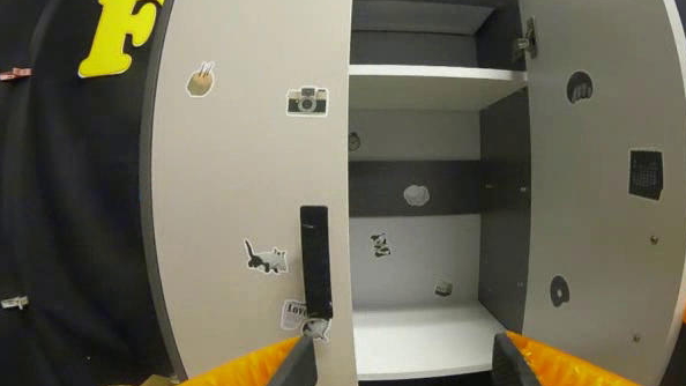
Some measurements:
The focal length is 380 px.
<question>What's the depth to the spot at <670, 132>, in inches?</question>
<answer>About 7 inches</answer>
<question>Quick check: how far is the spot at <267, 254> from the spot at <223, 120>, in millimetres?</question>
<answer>About 187 millimetres</answer>
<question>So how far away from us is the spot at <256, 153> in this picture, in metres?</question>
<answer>About 0.43 metres</answer>
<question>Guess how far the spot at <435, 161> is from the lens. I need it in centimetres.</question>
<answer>About 73 centimetres</answer>
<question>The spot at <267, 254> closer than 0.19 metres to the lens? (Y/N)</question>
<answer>N</answer>
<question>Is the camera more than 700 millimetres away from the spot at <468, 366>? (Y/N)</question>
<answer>N</answer>
